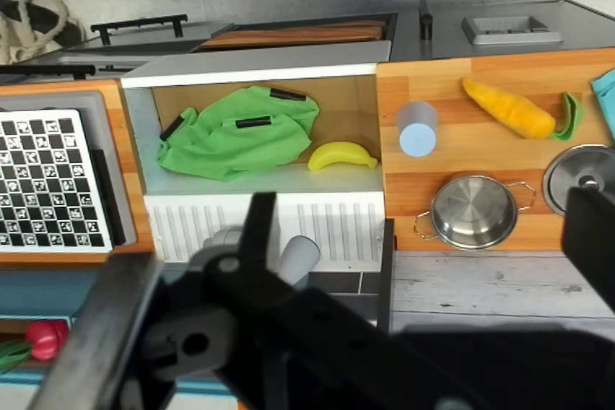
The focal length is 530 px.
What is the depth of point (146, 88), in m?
0.765
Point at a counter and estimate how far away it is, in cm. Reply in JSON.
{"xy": [493, 155], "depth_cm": 62.4}
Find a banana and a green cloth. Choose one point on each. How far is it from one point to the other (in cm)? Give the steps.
Banana: at (342, 155), depth ≈ 74.7 cm
Green cloth: at (240, 136), depth ≈ 74.7 cm
Offset in the image plane ≈ 14.7 cm
Depth offset = 74.7 - 74.7 = 0.0 cm
Straight-line distance = √(offset in the image plane² + depth offset²) = √(14.7² + 0.0²) = 14.7 cm
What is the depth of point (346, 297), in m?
0.660
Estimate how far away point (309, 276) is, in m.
0.715
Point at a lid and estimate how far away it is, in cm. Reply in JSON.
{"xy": [587, 176], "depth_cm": 61.2}
